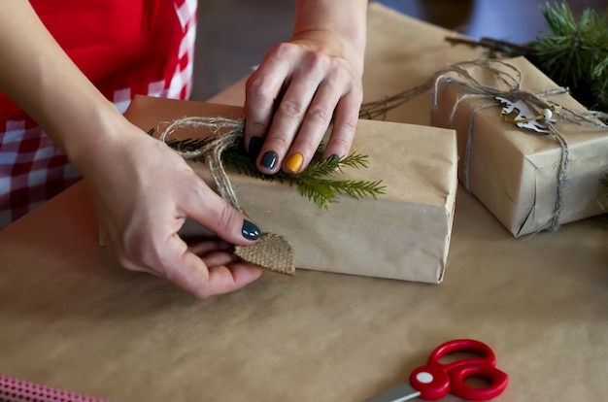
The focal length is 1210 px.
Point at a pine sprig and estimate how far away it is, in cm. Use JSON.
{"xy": [304, 181], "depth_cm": 87.9}
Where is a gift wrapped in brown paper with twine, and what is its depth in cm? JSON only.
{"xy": [350, 221], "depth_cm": 88.7}
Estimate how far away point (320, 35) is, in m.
1.00
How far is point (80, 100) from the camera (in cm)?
84.5
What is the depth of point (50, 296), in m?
0.89
